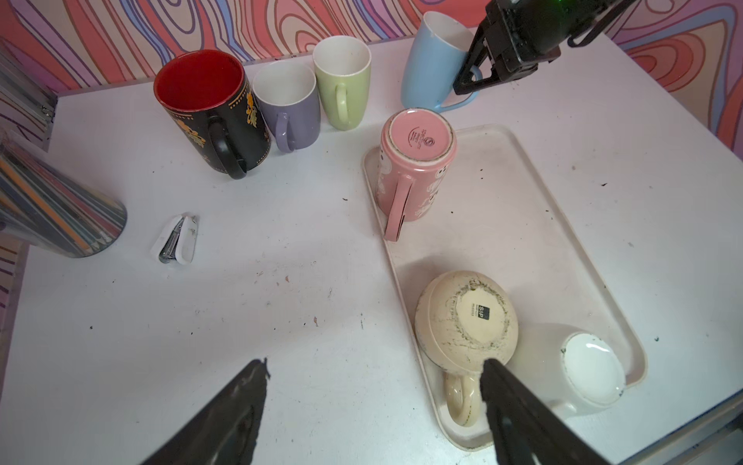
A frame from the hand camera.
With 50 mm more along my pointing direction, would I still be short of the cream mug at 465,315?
Yep

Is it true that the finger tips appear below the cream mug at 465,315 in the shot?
Yep

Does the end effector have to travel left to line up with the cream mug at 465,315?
Nope

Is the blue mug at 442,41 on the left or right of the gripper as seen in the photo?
right

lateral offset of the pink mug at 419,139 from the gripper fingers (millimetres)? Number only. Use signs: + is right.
+55

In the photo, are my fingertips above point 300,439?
Yep

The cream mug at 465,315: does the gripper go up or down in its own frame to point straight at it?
down

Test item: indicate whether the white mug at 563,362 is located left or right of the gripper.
right

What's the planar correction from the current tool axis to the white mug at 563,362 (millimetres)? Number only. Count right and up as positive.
+160, -102

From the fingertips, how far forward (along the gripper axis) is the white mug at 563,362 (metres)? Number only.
0.08

